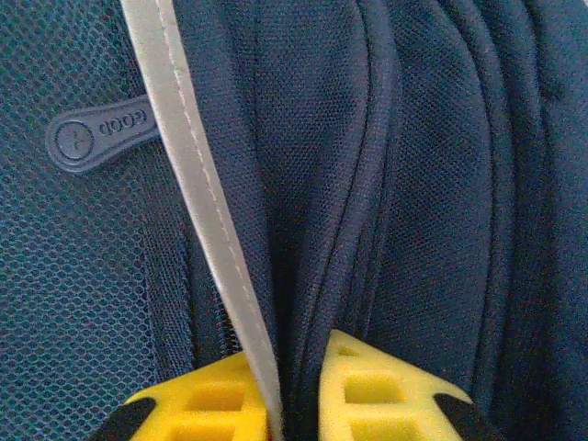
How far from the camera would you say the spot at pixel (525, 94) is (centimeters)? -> ~10.7cm
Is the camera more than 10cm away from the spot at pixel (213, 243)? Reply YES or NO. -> NO
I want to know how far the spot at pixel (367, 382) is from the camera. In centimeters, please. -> ~7.0cm
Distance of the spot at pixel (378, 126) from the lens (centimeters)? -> ~8.5cm
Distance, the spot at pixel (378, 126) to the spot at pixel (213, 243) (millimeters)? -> ~49mm
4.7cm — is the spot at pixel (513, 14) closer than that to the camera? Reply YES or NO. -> NO
